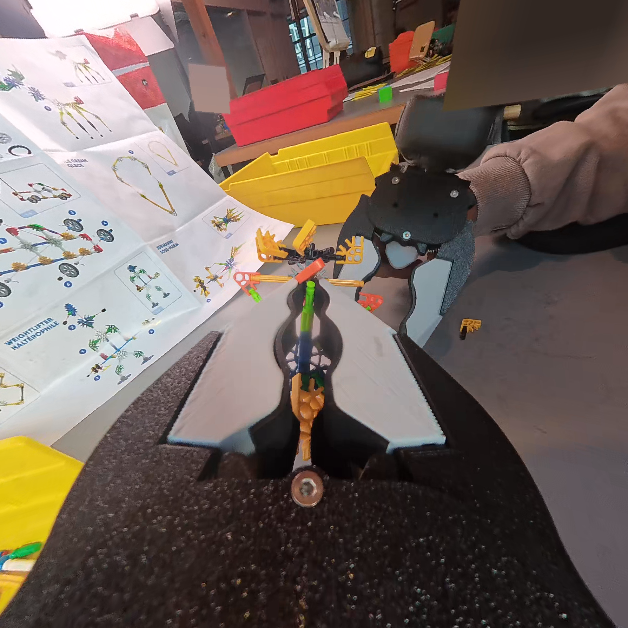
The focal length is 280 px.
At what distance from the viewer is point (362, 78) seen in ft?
4.355

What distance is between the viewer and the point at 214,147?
7.990 feet

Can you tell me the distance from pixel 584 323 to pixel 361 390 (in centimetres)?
25.0

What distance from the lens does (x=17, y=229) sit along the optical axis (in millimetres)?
290

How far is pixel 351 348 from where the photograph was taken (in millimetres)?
91

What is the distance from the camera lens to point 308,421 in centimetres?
14.0

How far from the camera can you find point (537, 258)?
0.966 feet

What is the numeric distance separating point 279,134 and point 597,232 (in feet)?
2.283

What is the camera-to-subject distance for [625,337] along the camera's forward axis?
207mm

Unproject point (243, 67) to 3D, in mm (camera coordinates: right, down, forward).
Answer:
(-1066, -3734, 4237)

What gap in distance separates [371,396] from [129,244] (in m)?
0.394

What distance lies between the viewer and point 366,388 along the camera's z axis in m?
0.077

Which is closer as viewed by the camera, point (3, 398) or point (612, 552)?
point (612, 552)

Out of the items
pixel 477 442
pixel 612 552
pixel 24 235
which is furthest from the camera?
pixel 24 235

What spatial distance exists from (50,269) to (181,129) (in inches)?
140.78

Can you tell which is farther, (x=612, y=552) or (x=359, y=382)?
(x=612, y=552)

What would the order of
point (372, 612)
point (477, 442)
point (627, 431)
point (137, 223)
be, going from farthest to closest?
1. point (137, 223)
2. point (627, 431)
3. point (477, 442)
4. point (372, 612)

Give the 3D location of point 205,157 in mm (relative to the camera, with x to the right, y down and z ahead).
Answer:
(-1143, -1647, 2953)

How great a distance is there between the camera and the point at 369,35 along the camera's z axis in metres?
4.360

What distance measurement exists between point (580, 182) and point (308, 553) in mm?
364

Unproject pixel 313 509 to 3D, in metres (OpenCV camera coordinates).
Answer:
(0.000, 0.036, 0.053)

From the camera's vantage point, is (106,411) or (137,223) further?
(137,223)

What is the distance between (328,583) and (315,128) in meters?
0.794
